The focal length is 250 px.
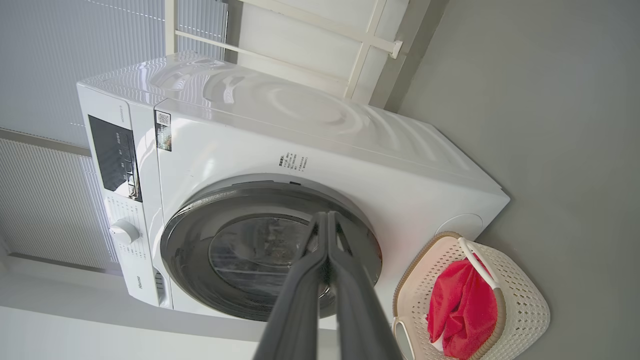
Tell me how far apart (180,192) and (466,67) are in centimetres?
94.2

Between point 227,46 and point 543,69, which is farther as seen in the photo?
point 227,46

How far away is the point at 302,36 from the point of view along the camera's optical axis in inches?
47.37

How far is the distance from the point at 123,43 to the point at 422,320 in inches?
68.98

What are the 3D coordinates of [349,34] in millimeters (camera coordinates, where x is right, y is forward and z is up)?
(152, 1179, 821)

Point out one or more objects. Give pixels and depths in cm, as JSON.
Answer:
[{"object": "door", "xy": [190, 240], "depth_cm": 51.1}, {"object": "knob", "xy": [123, 232], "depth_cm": 51.9}, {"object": "basket", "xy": [529, 310], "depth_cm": 38.2}]

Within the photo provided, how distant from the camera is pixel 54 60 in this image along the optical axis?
116.3 cm

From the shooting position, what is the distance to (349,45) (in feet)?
4.027

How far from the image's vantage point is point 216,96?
1.697 ft

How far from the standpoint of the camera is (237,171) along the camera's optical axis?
465mm

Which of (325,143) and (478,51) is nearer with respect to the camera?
(325,143)

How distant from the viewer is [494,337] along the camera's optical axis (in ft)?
1.179

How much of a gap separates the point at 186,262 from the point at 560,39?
963 millimetres

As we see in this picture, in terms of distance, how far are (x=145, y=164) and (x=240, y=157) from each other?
0.181 m

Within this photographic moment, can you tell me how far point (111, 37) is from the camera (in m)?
1.152

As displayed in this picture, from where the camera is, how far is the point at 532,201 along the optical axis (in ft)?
1.642

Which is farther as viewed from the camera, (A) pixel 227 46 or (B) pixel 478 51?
(A) pixel 227 46

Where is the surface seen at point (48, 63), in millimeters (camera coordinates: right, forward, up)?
(-1400, 1177, 723)
